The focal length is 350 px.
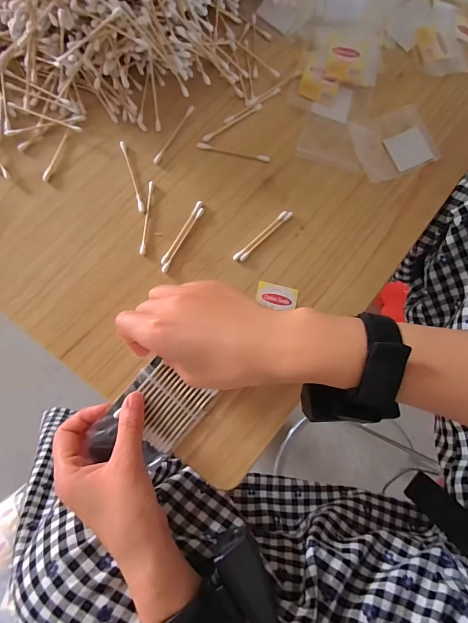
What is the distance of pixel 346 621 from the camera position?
291 millimetres

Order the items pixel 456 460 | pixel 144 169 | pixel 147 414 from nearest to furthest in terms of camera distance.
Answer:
pixel 147 414 < pixel 144 169 < pixel 456 460

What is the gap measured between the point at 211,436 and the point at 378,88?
392 mm

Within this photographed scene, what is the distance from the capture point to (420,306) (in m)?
0.40

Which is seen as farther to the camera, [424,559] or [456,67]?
[456,67]

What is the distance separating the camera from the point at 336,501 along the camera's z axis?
1.247 ft

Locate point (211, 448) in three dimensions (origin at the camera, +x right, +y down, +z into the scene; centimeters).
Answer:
(-1.9, 12.0, 30.6)

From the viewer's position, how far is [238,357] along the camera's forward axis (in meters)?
0.22

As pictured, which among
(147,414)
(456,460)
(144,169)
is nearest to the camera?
(147,414)

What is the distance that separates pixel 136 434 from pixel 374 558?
0.26 meters

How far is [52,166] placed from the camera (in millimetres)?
319

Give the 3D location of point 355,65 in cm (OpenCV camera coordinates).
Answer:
(12.6, -25.5, 35.3)

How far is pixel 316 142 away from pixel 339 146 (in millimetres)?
25

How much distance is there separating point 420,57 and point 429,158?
11.5cm

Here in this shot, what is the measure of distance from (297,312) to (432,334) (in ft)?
0.27

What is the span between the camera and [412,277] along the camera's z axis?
43.8 centimetres

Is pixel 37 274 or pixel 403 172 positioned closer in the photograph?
pixel 37 274

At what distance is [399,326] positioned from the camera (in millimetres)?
221

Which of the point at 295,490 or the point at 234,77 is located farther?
the point at 295,490

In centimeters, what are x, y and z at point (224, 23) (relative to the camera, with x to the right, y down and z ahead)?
(-0.9, -29.7, 35.4)

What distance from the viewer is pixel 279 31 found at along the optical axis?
1.187 ft

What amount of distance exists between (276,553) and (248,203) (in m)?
0.34

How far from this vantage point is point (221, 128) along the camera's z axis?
1.123 feet
